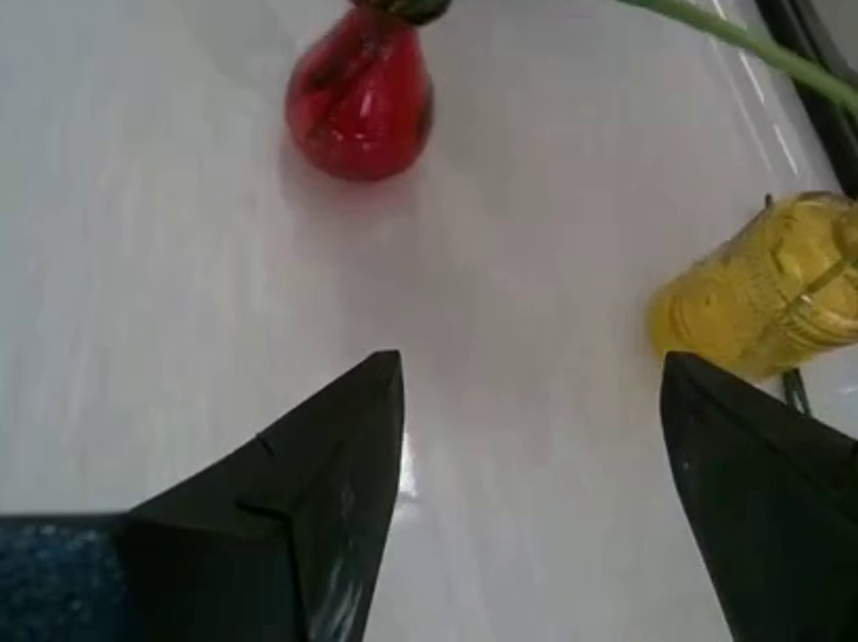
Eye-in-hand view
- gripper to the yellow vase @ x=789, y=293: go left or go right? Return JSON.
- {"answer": "right"}
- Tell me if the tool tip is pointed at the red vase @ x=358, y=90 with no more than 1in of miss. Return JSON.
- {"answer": false}
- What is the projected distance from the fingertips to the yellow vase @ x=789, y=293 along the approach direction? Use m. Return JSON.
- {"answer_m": 0.153}
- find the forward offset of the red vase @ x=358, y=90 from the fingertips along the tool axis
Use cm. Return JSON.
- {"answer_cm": 19.2}
